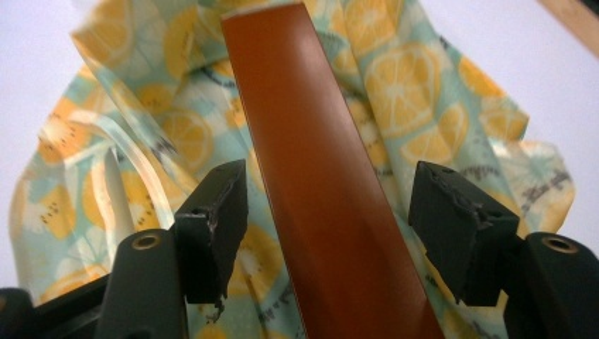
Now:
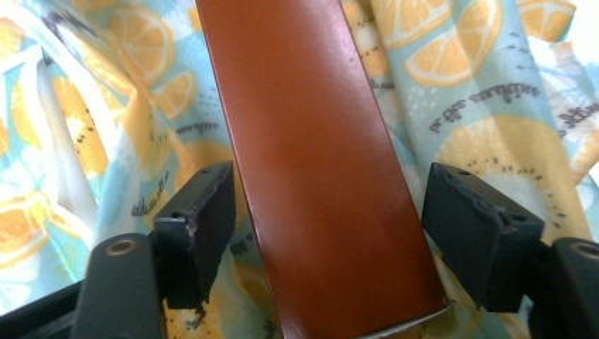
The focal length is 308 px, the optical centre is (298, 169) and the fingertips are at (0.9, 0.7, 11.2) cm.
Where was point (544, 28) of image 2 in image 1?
[507, 130]
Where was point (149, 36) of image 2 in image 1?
[192, 132]
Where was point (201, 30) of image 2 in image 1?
[235, 126]
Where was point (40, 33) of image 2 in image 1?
[118, 135]
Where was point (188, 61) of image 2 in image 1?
[224, 153]
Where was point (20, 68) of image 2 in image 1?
[90, 160]
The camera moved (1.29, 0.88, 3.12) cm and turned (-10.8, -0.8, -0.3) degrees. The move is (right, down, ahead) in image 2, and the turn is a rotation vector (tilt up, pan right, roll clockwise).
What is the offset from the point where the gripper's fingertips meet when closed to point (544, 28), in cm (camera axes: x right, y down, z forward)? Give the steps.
Same point in image 1: (507, 130)
Lens distortion: small
Corrected for the turn = (507, 130) rotated by (10.8, 0.8, 0.3) degrees = (523, 69)
Parallax in y = 69 − 28 = 41 px
Pixels from centre = 69 − 169 = -100 px
Depth = (focal length × move down − pixels from centre × move ahead) / parallax = (308 × 0.88 − (-100) × 3.12) / 41 = (271.04 − (-312)) / 41 = 583.04 / 41 = 14.2 cm
Right of the camera = (x − centre x) × depth / focal length = (544 − 298) × 14.2 / 308 = 11.3 cm
Down from the camera = (y − centre y) × depth / focal length = (28 − 169) × 14.2 / 308 = -6.5 cm
From the fingertips = (right, down, depth) − fingertips = (11.3, -6.5, 14.2) − (0.9, 0.7, 11.2) = (10.4, -7.2, 3.0) cm
Would the fingertips close on that exact spot? no
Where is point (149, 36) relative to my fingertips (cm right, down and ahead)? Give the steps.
Same point in image 1: (192, 132)
Lens distortion: small
Corrected for the turn = (192, 132) rotated by (10.8, 0.8, 0.3) degrees = (193, 71)
Parallax in x = 193 − 149 = 44 px
Pixels from centre = 193 − 298 = -105 px
Depth = (focal length × move right − pixels from centre × move ahead) / parallax = (308 × 1.29 − (-105) × 3.12) / 44 = (397.32 − (-327.6)) / 44 = 724.92 / 44 = 16.5 cm
Right of the camera = (x − centre x) × depth / focal length = (149 − 298) × 16.5 / 308 = -8.0 cm
Down from the camera = (y − centre y) × depth / focal length = (36 − 169) × 16.5 / 308 = -7.1 cm
From the fingertips = (right, down, depth) − fingertips = (-8.0, -7.1, 16.5) − (0.9, 0.7, 11.2) = (-8.9, -7.8, 5.3) cm
Would the fingertips close on that exact spot? no
